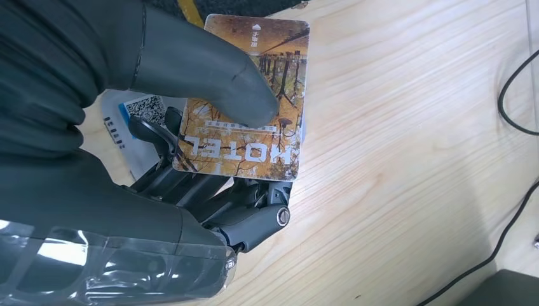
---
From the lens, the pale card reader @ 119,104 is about 16 cm away.
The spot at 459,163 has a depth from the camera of 32 cm.
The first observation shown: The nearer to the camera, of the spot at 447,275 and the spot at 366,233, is the spot at 366,233.
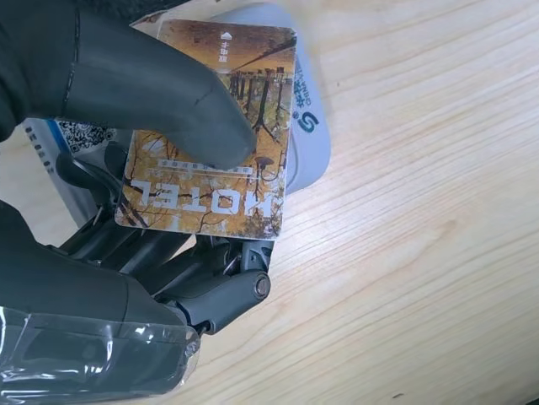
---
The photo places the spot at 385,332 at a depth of 26 cm.
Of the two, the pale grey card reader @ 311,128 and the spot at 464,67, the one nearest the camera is the pale grey card reader @ 311,128.
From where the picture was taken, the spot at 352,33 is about 20 cm away.
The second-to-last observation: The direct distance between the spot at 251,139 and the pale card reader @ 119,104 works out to 9 cm.
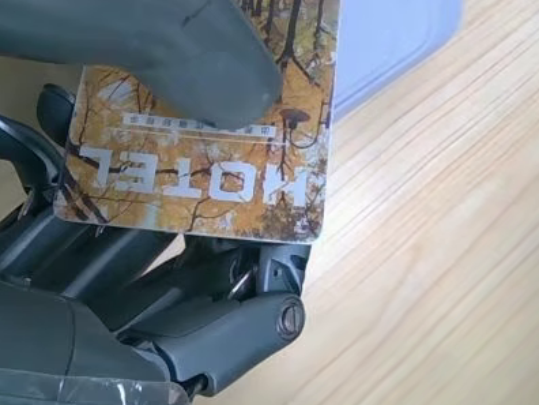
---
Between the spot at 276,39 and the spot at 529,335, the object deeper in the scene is the spot at 529,335.
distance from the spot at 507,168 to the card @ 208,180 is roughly 19 cm
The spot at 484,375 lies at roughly 28 cm from the camera.
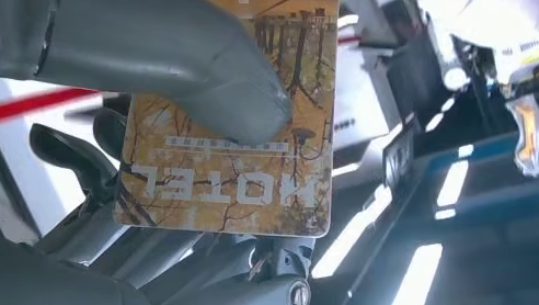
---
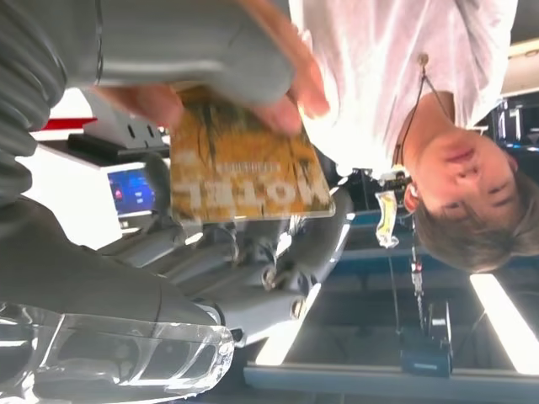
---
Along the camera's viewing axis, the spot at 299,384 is 219 cm out.
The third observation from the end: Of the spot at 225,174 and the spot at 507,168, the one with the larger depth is the spot at 507,168.
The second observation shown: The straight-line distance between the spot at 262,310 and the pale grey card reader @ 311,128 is 12 cm.
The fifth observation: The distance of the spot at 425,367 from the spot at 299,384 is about 79 cm.
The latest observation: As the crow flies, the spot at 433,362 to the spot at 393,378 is 29 cm.
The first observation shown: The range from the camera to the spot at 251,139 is 12 cm.
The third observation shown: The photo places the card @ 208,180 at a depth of 12 cm.
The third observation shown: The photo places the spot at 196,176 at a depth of 12 cm.
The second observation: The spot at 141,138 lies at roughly 12 cm from the camera.
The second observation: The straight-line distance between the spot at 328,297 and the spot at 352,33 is 16 cm.
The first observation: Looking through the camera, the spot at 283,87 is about 13 cm away.
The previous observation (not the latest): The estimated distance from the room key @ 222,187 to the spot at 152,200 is 2 cm.
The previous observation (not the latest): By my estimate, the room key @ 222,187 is 12 cm from the camera.
